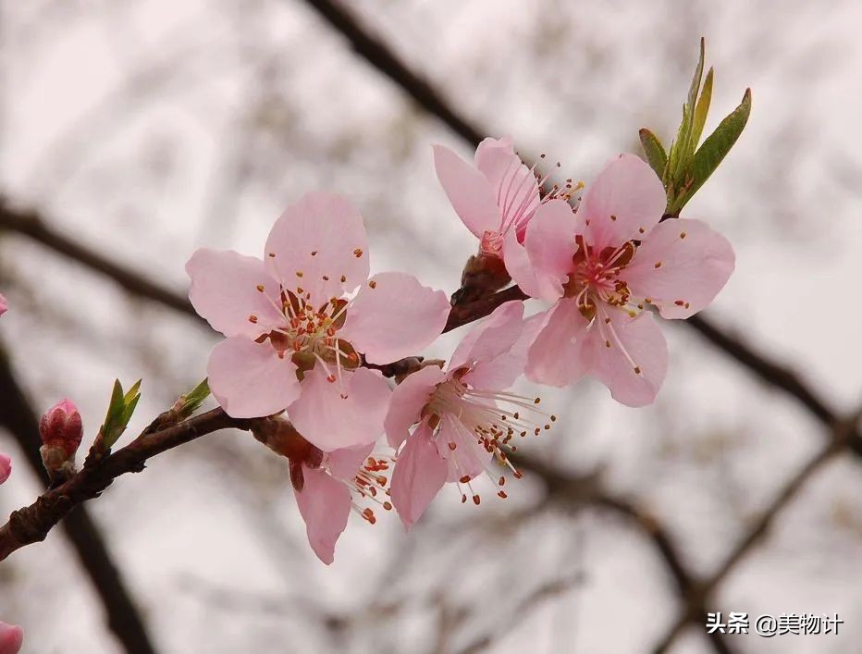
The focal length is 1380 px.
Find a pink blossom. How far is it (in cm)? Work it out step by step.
Location: (312, 323)
Endpoints: (228, 251), (382, 428)
Apparent size = √((382 - 228)² + (428 - 251)²) = 235 px
Physical size ≈ 3.1 cm
Distance from the camera = focal length · physical size / apparent size = 1380 · 3.1 / 235 = 18.2 cm
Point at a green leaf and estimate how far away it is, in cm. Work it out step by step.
Location: (714, 151)
Endpoints: (671, 213), (750, 89)
Apparent size = √((750 - 671)² + (213 - 89)²) = 147 px
Physical size ≈ 1.9 cm
Distance from the camera = focal length · physical size / apparent size = 1380 · 1.9 / 147 = 17.8 cm
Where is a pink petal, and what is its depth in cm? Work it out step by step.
Location: (319, 247)
Endpoints: (318, 305), (319, 193)
Apparent size = √((319 - 318)² + (305 - 193)²) = 112 px
Physical size ≈ 1.5 cm
Distance from the camera = focal length · physical size / apparent size = 1380 · 1.5 / 112 = 18.5 cm
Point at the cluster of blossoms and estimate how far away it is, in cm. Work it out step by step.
Location: (398, 316)
Endpoints: (224, 409), (723, 239)
Apparent size = √((723 - 224)² + (409 - 239)²) = 527 px
Physical size ≈ 7.1 cm
Distance from the camera = focal length · physical size / apparent size = 1380 · 7.1 / 527 = 18.6 cm
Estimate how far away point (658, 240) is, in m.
0.188
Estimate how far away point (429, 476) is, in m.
0.190
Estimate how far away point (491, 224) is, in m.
0.186
